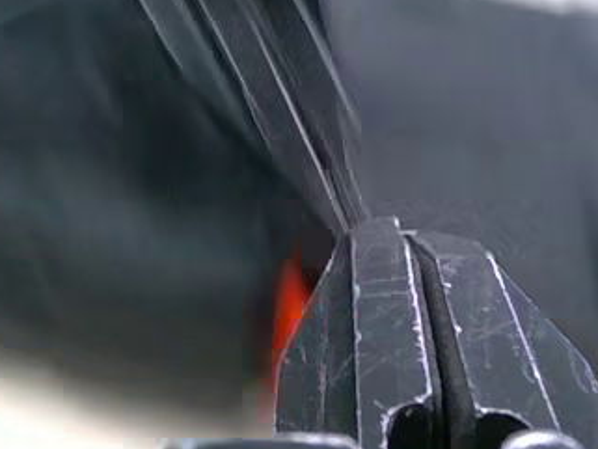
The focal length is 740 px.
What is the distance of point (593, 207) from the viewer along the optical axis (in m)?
0.195

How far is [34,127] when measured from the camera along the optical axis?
0.171 metres

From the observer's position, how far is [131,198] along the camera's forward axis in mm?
162

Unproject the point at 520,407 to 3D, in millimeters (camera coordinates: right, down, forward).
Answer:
(19, 15, 61)

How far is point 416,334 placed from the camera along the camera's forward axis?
0.226 ft

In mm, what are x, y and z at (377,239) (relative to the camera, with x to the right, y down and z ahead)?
(9, 2, 86)

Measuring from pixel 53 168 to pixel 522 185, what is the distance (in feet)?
0.387

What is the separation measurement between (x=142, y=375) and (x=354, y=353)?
10.1cm

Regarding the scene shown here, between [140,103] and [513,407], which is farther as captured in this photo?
[140,103]

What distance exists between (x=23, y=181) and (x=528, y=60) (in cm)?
16.0

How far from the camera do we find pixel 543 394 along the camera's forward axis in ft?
0.205

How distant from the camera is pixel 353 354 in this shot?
0.068 metres

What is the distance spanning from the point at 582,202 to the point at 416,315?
141 millimetres

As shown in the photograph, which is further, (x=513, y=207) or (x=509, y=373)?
(x=513, y=207)

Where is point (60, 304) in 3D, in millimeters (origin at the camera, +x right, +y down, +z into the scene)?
(-50, 17, 159)

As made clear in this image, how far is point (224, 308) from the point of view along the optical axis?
15.4 centimetres

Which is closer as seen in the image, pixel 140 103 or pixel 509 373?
pixel 509 373

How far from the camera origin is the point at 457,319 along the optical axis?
0.071m

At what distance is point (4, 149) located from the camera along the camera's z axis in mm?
169
